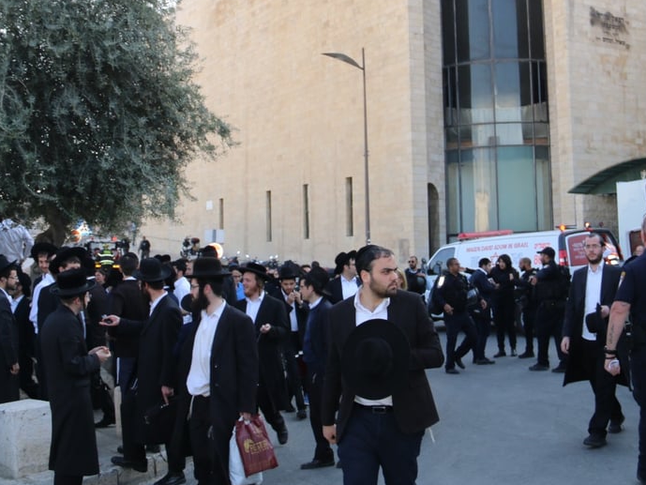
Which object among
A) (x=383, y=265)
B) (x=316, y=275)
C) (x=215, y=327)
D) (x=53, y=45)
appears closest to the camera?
(x=383, y=265)

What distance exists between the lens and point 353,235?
1442 inches

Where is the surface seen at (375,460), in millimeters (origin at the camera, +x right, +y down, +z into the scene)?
(278, 1147, 4712)

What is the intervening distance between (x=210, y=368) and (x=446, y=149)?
2952 cm

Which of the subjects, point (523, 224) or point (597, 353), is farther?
point (523, 224)

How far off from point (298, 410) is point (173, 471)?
334 centimetres

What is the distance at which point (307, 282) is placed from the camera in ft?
30.8

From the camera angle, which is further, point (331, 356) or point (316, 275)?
point (316, 275)

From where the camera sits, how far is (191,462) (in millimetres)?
8455

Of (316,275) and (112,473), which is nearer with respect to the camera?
(112,473)

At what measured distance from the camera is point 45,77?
43.2 ft

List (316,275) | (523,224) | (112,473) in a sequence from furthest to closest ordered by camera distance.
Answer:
1. (523,224)
2. (316,275)
3. (112,473)

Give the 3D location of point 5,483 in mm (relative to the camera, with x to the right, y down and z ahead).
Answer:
(-2618, 1980, 7394)

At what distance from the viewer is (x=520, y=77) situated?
34.1 metres

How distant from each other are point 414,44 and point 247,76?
14.0 meters

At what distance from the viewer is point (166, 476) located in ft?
24.9

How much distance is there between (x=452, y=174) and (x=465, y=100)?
299 centimetres

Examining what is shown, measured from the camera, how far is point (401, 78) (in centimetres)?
3356

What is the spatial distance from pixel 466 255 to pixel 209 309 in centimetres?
1503

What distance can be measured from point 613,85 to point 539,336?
2263cm

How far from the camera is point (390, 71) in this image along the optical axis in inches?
1345

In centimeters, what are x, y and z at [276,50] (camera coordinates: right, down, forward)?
(-229, -938, 4240)

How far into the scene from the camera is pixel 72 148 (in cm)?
1331
